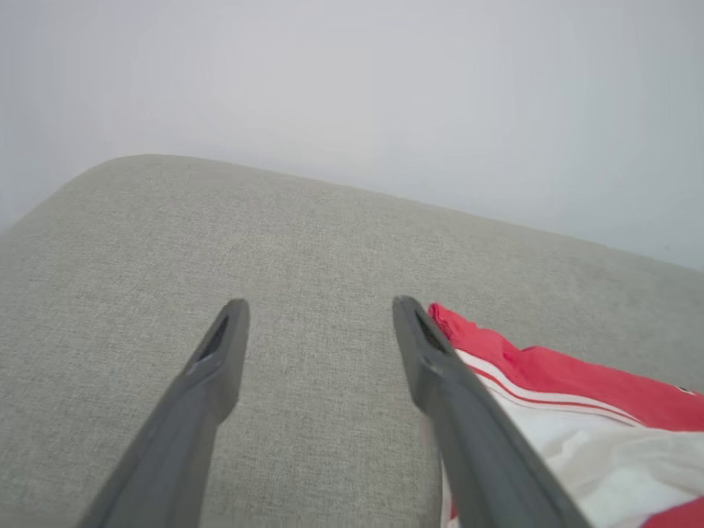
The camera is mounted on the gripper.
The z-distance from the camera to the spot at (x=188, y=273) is 0.273 meters.
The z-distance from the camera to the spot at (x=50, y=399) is 0.185 meters.
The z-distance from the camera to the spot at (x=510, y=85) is 0.524 meters.
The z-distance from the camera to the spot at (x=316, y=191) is 0.424 meters.
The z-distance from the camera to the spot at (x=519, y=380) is 0.228 meters.
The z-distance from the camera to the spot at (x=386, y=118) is 0.552 meters.
